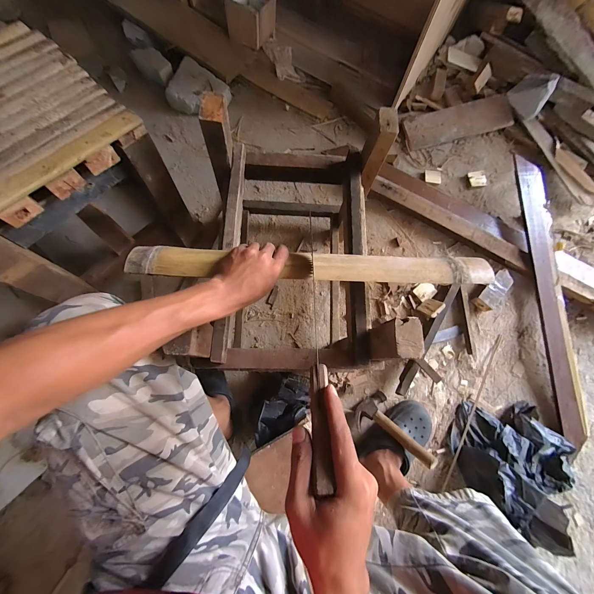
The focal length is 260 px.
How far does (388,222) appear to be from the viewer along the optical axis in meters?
0.909

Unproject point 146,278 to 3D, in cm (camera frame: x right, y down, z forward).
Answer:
(-46.6, -5.7, 80.1)

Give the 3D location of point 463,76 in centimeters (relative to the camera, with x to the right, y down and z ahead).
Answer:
(65.9, -87.0, 102.4)

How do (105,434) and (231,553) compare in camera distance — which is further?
(231,553)

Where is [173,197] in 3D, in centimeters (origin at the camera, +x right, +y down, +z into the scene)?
(-31.8, -25.6, 66.9)

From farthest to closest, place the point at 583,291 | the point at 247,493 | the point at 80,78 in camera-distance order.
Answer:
the point at 583,291, the point at 80,78, the point at 247,493

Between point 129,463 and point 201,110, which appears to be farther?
point 201,110

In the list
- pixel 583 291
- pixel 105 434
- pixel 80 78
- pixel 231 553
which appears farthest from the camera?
pixel 583 291

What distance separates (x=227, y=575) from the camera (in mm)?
322

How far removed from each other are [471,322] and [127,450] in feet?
2.972

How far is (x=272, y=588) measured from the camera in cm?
34.8

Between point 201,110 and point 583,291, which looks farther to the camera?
point 583,291

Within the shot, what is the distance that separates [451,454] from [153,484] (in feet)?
2.577

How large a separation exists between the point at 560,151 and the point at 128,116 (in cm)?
136.9

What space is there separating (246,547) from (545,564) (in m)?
0.417

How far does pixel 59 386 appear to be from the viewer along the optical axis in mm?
227

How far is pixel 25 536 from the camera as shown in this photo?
24.55 inches

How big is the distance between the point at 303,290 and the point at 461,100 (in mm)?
1007

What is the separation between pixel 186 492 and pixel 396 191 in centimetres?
95.0

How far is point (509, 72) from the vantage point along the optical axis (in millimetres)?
979

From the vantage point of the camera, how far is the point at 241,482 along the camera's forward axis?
43.2cm

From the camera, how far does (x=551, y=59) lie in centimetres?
95.0

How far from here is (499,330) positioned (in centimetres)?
83.1
